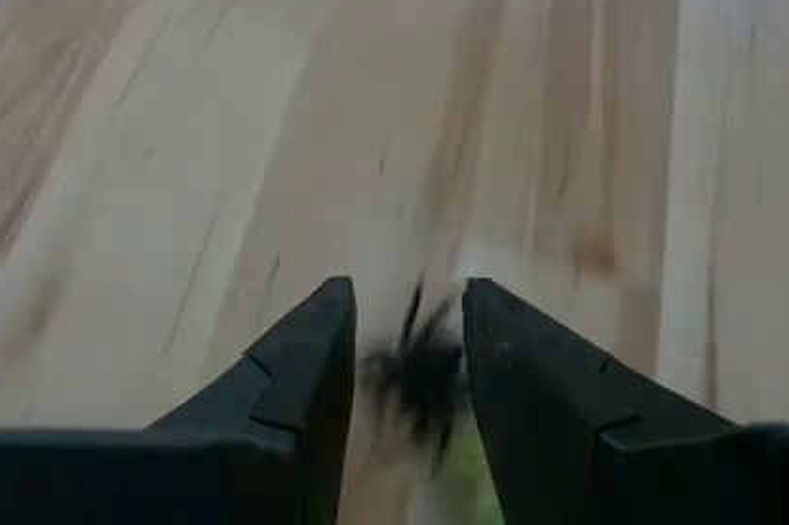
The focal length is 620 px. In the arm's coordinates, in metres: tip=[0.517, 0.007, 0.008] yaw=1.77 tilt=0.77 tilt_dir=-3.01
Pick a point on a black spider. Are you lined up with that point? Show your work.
Black spider: pixel (413, 371)
Spot straight below the gripper: (405, 329)
Error right in the image ≈ 0.001 m
Error up in the image ≈ -0.008 m
Image right, in the arm's axes = (cos(yaw), sin(yaw)) = (cos(1.77), sin(1.77)) = (-0.198, 0.980)
Image up, in the arm's axes = (-sin(yaw), cos(yaw)) = (-0.980, -0.198)
Move = error right · image right + error up · image up = 0.001 · (-0.198, 0.980) + (-0.008) · (-0.980, -0.198) = (0.008, 0.003) m
Target = tip + move = (0.517, 0.007) + (0.008, 0.003) = (0.525, 0.010) m
Distance to move = √(0.008² + 0.003²) = 0.009 m
Lined up (within 0.02 m)? 0.009 < 0.02, so yes
